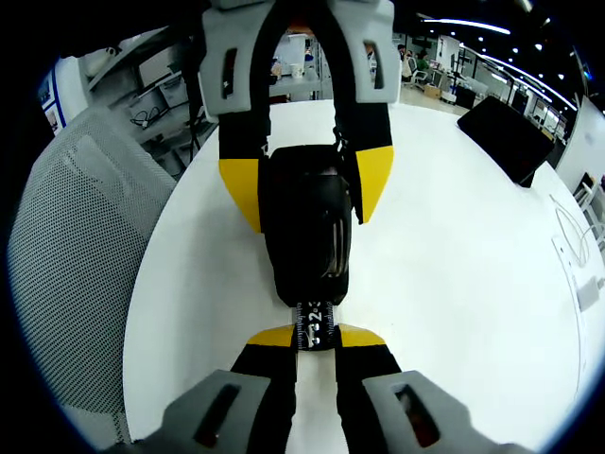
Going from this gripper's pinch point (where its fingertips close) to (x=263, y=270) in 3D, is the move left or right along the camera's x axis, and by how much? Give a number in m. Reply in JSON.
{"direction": "left", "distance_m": 0.041}

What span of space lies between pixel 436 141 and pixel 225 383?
1.306 feet

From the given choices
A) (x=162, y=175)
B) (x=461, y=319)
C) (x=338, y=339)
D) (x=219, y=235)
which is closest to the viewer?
(x=338, y=339)

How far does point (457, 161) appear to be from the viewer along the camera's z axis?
24.0cm

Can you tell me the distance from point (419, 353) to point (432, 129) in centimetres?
39.5

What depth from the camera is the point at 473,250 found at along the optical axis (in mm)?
149

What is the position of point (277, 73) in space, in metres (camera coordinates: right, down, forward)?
(-0.165, -0.804, 0.767)

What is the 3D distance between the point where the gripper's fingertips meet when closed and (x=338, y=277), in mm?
42

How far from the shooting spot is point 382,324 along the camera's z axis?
121mm

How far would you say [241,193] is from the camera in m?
0.100

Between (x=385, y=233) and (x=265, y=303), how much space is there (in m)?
0.114

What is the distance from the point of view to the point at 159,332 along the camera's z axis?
118 mm

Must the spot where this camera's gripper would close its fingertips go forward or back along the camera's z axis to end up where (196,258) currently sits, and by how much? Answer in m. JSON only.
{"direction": "forward", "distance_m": 0.036}

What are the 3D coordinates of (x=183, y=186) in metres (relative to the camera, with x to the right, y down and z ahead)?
(-0.173, -0.063, 0.231)

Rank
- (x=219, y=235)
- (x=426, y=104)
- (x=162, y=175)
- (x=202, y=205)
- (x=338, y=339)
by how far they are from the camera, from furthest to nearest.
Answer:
(x=426, y=104)
(x=162, y=175)
(x=202, y=205)
(x=219, y=235)
(x=338, y=339)

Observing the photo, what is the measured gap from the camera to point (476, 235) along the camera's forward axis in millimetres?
158

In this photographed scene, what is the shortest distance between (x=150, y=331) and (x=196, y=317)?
55mm

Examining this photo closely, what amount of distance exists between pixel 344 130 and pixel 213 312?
15.0cm

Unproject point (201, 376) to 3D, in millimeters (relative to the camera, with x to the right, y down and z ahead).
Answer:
(-78, 103, 100)

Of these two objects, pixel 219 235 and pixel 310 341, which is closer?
pixel 310 341

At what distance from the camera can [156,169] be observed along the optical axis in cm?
21.5

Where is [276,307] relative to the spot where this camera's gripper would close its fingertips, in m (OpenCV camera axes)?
(-0.028, -0.009, 0.008)

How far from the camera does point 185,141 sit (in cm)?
109.7

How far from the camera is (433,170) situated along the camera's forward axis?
22.2 cm

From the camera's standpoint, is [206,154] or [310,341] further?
[206,154]

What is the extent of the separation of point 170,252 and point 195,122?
3.209 feet

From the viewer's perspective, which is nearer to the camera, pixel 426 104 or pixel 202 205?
pixel 202 205
